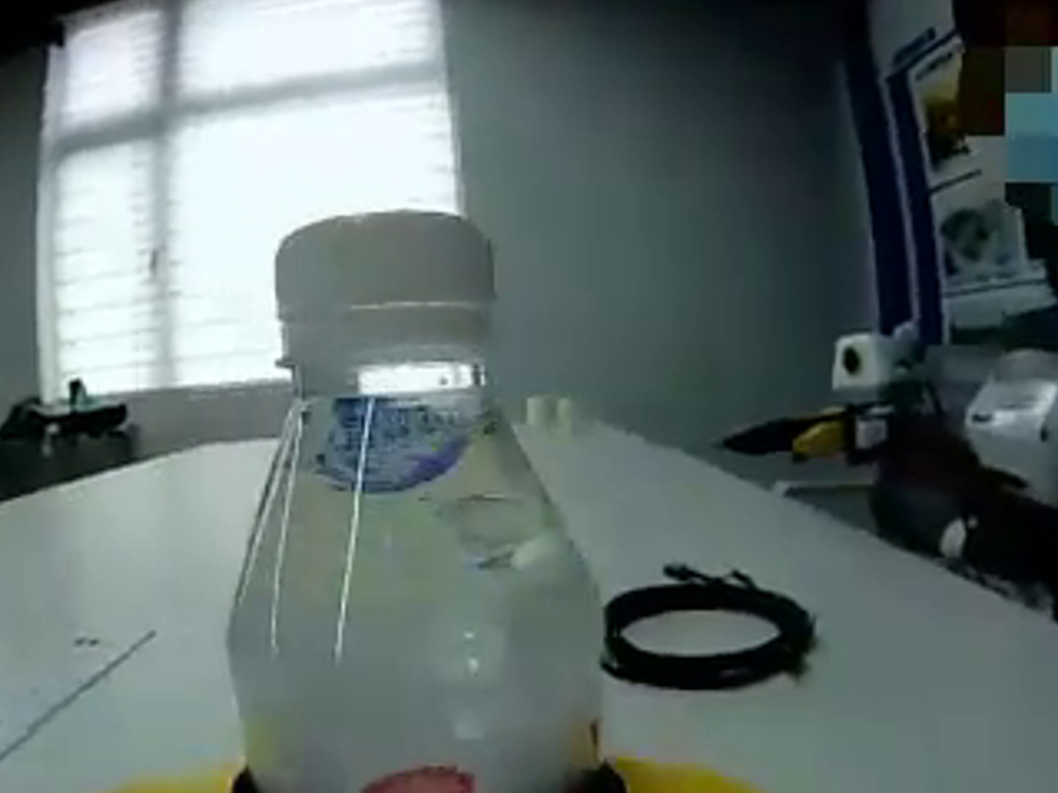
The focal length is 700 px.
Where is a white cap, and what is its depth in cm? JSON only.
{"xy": [386, 257], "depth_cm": 8.7}
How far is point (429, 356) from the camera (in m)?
0.09
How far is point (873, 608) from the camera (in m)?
0.37
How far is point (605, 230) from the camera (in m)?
2.35
